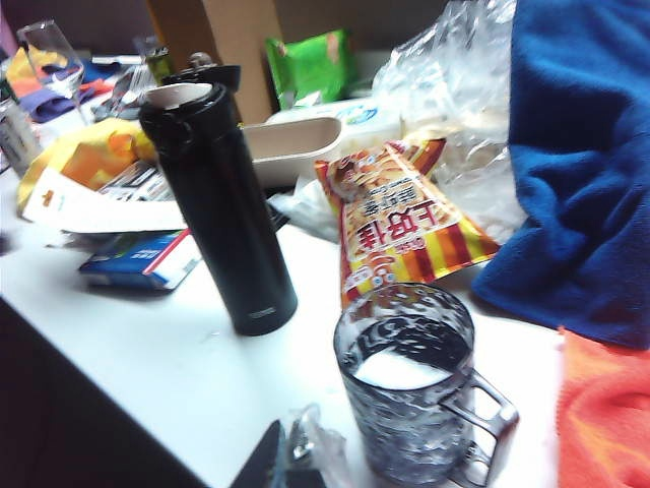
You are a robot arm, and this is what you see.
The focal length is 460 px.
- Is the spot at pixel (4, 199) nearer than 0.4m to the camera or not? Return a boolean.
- False
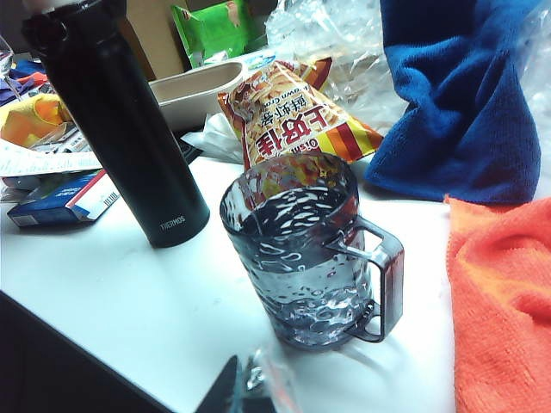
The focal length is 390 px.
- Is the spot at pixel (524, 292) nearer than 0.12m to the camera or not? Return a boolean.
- False
